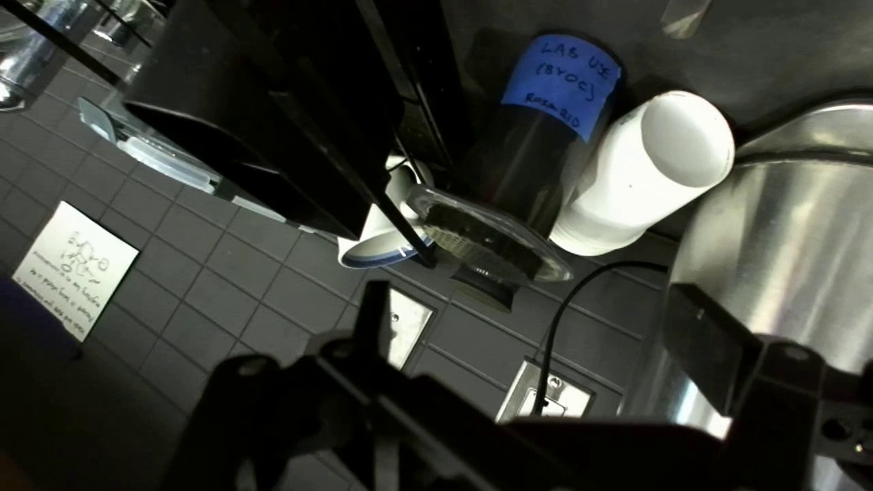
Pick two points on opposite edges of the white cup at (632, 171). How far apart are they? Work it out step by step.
Real size ≈ 5.7 cm
Edge pixels: (606, 133), (664, 217)
Size in pixels = √((664 - 606)² + (217 - 133)²) = 102 px
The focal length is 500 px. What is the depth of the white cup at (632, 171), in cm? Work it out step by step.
Depth = focal length · real size / size in pixels = 500 · 5.7 / 102 = 27.9 cm
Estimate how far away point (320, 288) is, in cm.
52.9
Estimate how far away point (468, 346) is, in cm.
46.5
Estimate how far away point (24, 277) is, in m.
0.661
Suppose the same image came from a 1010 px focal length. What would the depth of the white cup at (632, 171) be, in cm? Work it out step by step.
Depth = focal length · real size / size in pixels = 1010 · 5.7 / 102 = 56.4 cm
